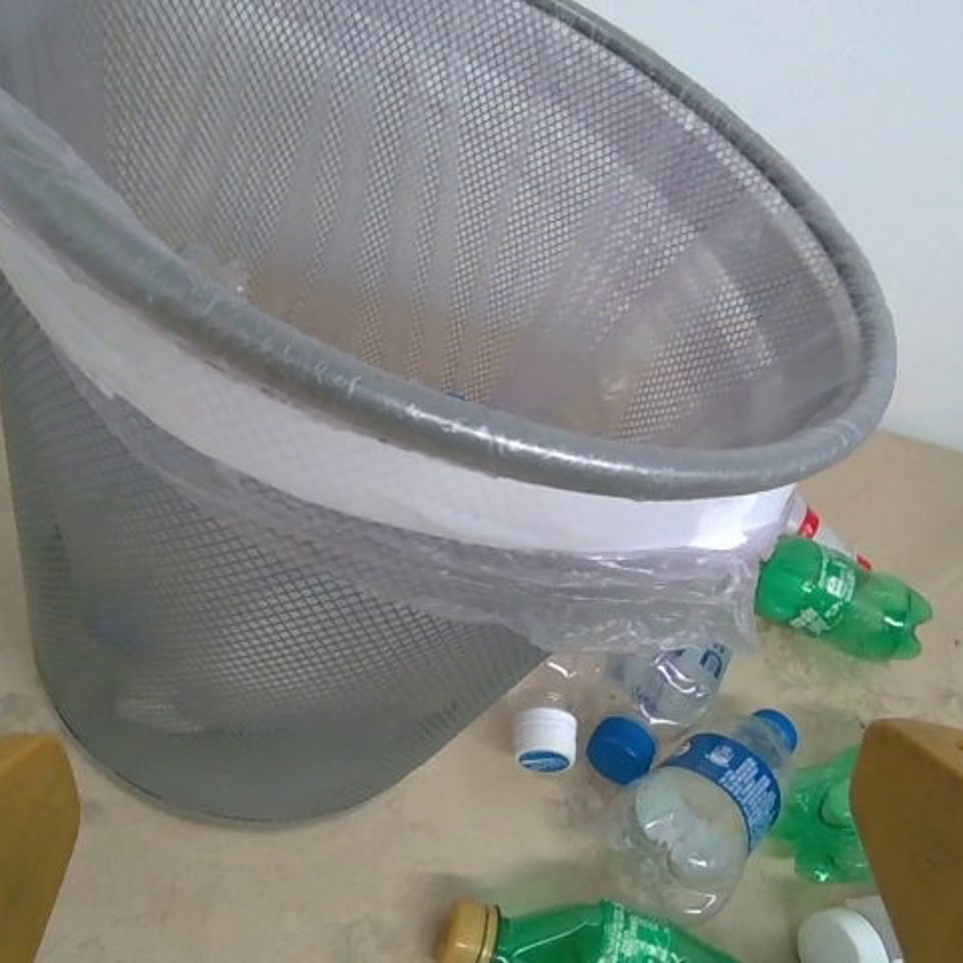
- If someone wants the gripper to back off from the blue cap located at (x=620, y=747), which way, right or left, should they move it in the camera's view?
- Left
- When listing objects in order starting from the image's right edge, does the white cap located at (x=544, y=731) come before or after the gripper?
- Before
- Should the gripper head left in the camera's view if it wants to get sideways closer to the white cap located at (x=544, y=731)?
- No
